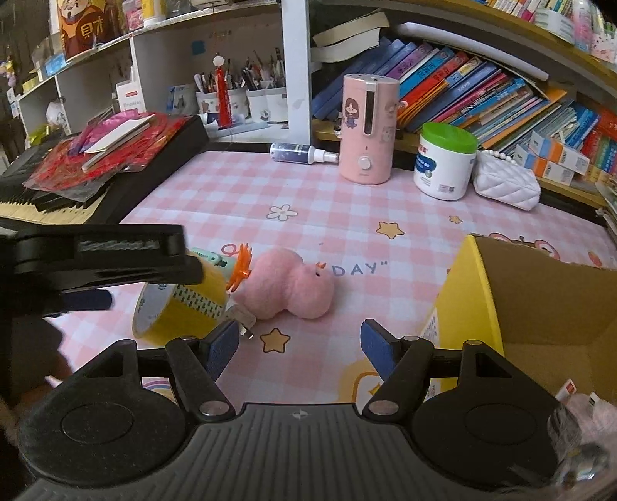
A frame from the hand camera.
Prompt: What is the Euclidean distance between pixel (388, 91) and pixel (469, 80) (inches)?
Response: 9.2

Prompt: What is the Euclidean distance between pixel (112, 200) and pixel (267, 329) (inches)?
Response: 13.3

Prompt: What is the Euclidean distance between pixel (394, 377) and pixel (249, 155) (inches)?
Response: 20.3

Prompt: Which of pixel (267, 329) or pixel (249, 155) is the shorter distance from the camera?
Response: pixel (267, 329)

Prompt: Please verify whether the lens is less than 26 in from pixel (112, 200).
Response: Yep.

